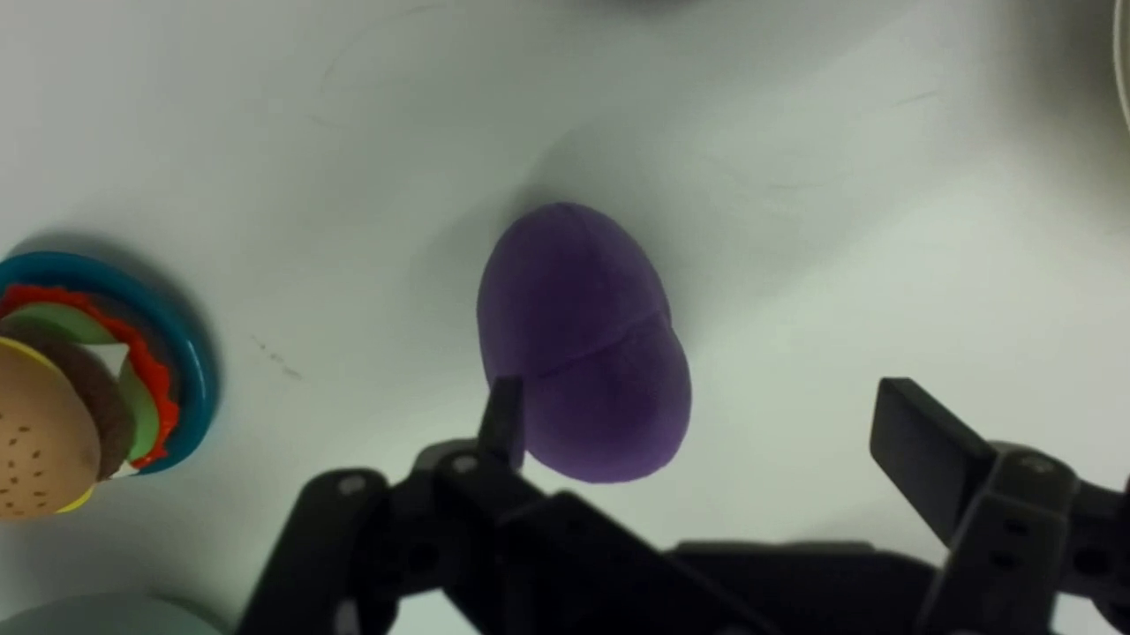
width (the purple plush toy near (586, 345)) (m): 0.06
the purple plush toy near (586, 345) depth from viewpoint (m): 0.18
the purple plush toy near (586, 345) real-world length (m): 0.08
